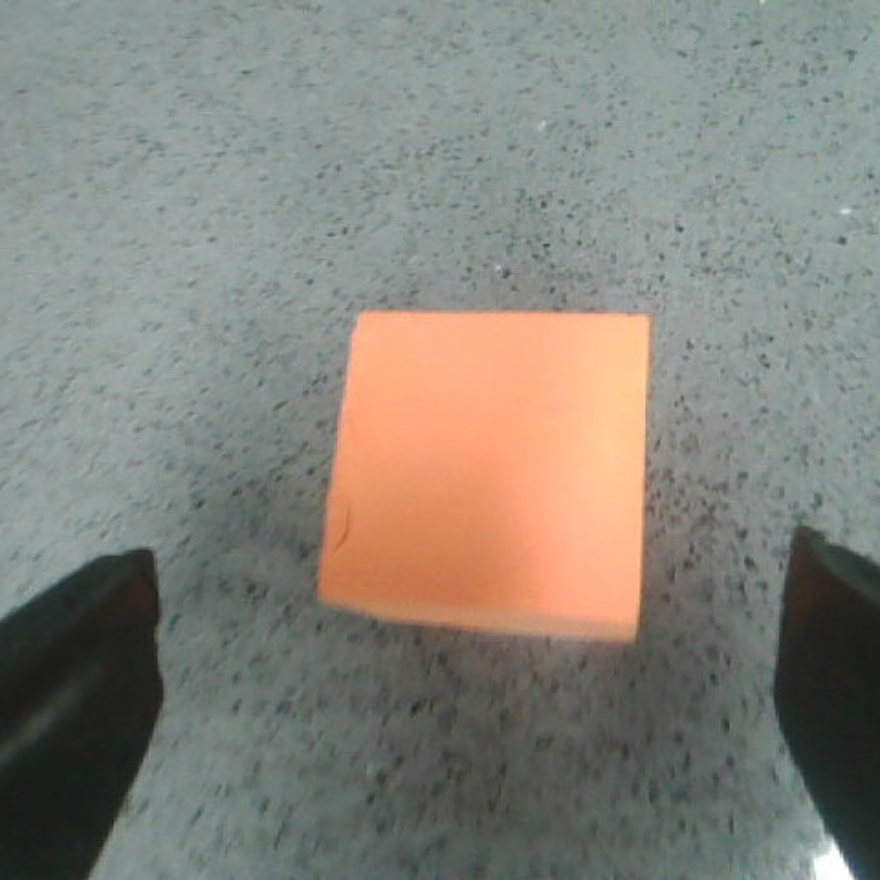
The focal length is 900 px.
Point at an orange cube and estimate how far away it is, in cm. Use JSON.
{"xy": [488, 494], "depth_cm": 17.2}
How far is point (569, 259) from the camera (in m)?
0.252
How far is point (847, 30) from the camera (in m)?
0.260
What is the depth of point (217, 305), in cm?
26.6
